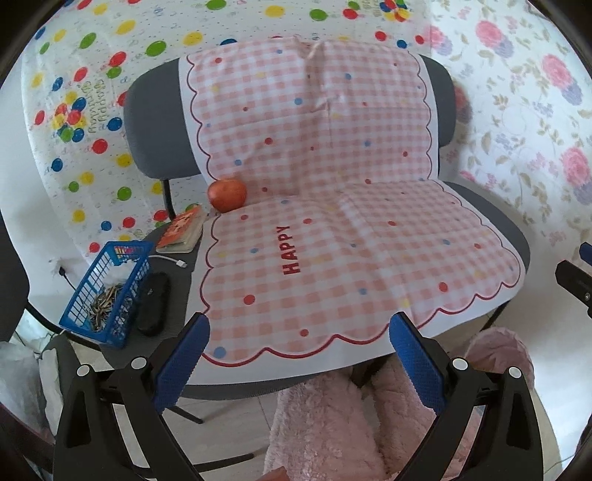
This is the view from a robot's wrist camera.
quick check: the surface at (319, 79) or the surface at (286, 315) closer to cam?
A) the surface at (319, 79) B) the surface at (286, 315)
B
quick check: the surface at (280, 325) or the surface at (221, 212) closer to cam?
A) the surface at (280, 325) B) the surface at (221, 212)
A
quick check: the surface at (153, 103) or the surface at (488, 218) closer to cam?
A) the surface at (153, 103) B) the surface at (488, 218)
A
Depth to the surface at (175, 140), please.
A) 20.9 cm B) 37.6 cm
B
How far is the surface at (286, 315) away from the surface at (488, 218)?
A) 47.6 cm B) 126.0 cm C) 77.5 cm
A
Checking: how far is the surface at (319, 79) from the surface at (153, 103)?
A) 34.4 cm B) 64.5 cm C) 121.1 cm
A
